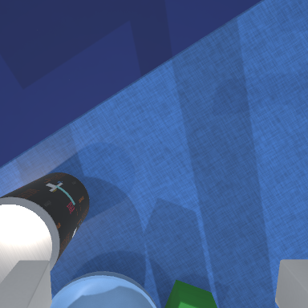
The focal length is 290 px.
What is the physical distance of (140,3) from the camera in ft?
3.340

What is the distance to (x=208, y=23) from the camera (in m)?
1.032

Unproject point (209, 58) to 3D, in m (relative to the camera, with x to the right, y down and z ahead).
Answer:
(0.058, -0.101, 0.313)

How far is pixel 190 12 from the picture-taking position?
3.368 ft

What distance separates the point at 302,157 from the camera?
1.067ft

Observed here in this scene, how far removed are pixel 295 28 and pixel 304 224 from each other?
0.210 m

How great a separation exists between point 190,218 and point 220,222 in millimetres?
34

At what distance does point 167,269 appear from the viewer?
33.2 cm

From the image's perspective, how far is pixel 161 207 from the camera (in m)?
0.325

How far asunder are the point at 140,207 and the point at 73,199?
0.282ft

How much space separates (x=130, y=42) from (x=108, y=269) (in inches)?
34.27

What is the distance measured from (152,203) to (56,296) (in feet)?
0.440

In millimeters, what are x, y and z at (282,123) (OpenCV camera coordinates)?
(137, -33, 321)

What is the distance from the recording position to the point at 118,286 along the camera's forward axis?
32.8cm

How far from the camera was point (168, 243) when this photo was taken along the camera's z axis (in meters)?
0.329

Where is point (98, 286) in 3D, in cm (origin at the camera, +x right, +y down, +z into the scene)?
(-6.2, 14.7, 32.7)

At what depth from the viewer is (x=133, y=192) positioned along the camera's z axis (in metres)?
0.323
